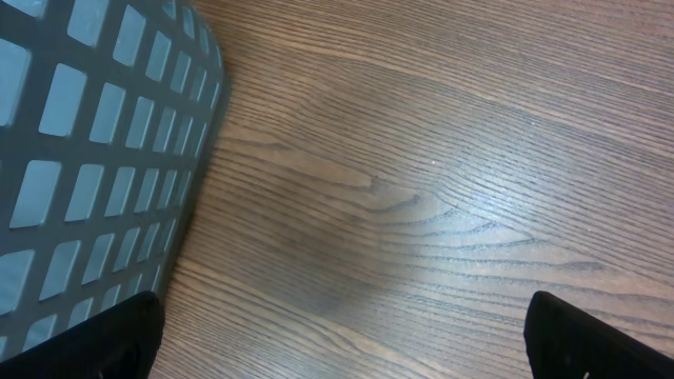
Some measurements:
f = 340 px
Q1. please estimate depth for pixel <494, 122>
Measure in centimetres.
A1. approx. 26.9 centimetres

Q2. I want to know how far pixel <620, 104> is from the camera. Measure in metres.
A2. approx. 0.259 metres

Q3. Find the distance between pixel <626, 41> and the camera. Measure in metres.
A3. approx. 0.259 metres

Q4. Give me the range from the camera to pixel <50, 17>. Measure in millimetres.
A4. approx. 113 millimetres

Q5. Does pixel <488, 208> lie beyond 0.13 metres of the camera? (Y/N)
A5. Y

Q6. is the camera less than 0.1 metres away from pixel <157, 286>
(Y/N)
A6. N

